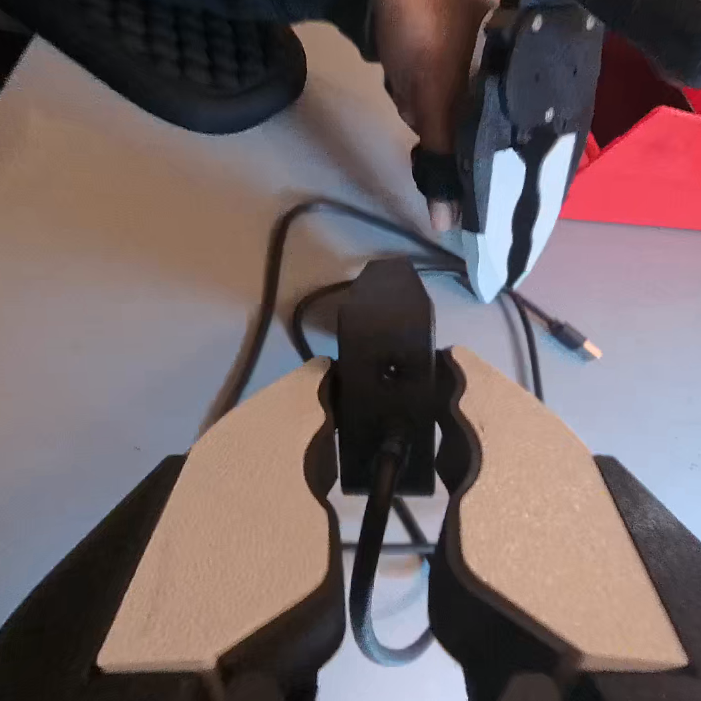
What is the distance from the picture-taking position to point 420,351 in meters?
0.11

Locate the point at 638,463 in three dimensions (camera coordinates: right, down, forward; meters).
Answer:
(0.173, 0.069, 0.302)

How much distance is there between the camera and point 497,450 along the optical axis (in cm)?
9.2

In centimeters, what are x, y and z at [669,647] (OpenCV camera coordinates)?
(3.8, 3.6, 5.8)

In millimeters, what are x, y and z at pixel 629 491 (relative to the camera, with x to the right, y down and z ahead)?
(45, 23, 81)

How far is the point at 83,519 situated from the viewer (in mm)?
205

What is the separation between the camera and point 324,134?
0.36 metres

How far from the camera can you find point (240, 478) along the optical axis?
8.9 centimetres

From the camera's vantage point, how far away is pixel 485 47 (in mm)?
242

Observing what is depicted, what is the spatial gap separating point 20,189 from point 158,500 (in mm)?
242

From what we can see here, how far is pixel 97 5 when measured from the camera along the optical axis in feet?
1.06

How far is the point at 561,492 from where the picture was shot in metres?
0.08

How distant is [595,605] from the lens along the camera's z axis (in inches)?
2.50
